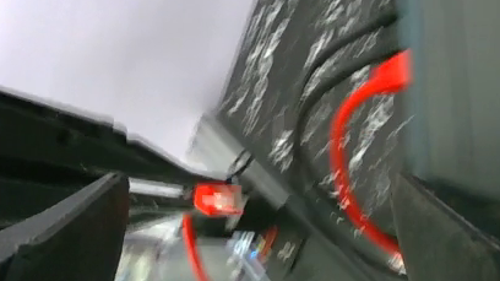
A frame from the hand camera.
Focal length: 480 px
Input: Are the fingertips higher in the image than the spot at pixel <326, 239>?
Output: yes
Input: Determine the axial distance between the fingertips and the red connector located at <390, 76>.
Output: 5.4 centimetres
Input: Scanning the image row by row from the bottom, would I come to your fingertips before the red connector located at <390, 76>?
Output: yes
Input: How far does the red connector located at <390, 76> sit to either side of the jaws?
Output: right by 5.1 centimetres
